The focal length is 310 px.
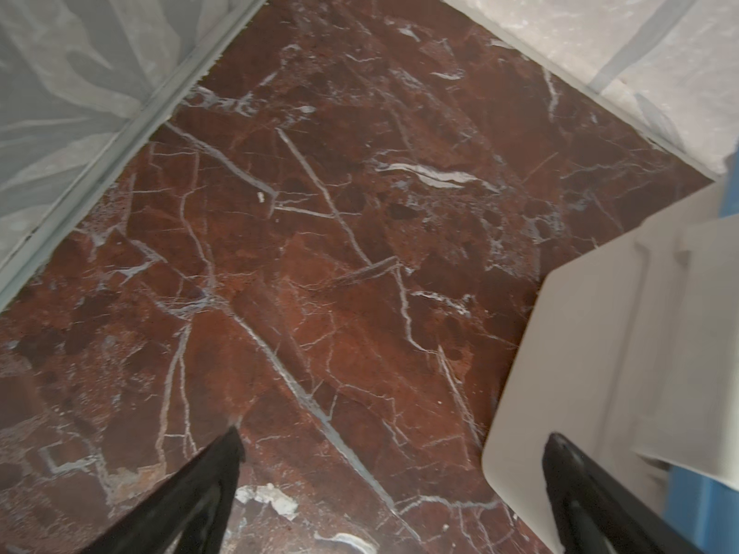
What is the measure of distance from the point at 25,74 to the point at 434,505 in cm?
41.5

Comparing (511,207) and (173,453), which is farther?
(511,207)

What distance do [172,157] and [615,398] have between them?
0.338 meters

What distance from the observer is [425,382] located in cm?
25.3

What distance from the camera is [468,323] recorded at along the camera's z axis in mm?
268

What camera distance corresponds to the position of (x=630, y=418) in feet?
0.428

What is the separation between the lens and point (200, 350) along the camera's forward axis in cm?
23.8

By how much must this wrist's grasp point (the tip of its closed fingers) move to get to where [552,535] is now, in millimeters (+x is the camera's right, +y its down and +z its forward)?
(85, 70, 54)

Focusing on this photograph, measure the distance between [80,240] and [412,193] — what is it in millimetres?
259

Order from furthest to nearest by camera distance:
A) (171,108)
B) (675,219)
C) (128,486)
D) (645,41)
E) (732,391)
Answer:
(645,41)
(171,108)
(128,486)
(675,219)
(732,391)

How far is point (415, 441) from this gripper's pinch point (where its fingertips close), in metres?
0.168

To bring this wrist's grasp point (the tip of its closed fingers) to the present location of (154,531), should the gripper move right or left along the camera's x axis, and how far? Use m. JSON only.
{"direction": "left", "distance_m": 0.049}

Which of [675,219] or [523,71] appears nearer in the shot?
[675,219]

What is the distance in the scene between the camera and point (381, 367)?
25.2 centimetres

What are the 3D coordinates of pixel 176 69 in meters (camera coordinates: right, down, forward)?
(-0.198, -0.200, 0.334)

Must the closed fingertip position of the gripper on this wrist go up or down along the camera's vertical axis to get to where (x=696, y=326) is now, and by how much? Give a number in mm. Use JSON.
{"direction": "up", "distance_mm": 33}

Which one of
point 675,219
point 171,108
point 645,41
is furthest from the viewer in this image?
point 645,41

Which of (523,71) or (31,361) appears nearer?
(31,361)

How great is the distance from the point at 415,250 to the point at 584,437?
172mm

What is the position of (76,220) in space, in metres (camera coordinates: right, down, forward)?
(-0.216, -0.039, 0.245)

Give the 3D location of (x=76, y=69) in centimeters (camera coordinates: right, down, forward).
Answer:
(-22.8, -15.2, 25.8)

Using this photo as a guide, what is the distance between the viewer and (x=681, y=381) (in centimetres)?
10.4

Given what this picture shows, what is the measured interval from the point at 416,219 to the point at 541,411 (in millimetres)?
171

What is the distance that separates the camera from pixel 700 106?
0.326m

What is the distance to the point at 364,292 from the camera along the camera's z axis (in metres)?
0.262

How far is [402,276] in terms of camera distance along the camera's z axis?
0.269 metres

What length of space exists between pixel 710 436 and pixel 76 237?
36.2 centimetres
